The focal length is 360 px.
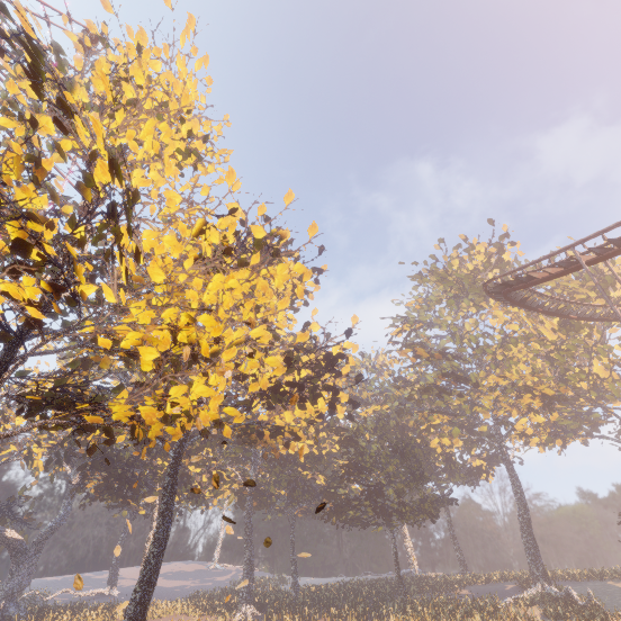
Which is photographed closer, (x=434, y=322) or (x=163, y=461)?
(x=163, y=461)

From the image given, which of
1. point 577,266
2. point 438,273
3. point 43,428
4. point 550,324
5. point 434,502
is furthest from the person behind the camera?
point 438,273

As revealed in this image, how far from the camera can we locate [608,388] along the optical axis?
35.1 meters

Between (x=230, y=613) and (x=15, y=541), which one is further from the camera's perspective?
(x=15, y=541)

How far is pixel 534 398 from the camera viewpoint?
38825 mm

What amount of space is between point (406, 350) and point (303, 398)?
804 inches

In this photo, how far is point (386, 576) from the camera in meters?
52.2

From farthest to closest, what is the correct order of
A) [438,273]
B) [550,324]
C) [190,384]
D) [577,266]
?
[438,273] > [550,324] > [577,266] > [190,384]

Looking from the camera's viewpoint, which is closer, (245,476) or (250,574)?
(250,574)

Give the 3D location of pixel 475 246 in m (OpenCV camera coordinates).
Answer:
(23.70, -9.29, 52.03)

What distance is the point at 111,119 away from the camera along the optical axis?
1280 centimetres

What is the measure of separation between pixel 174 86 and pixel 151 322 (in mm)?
8082

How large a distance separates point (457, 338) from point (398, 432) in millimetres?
22417

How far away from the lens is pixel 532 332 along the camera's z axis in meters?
41.0

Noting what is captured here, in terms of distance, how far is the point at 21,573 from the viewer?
41812mm

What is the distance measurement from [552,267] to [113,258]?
22544 mm

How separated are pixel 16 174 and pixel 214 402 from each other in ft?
24.1

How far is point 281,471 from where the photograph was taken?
4782cm

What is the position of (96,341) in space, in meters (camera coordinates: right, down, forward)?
(-7.48, 1.05, 12.45)

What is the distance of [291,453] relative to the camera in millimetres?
50830

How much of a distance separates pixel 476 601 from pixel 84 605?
43.3 m

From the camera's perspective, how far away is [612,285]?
3788 cm

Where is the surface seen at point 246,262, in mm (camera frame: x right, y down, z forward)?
(-2072, -1577, 11572)
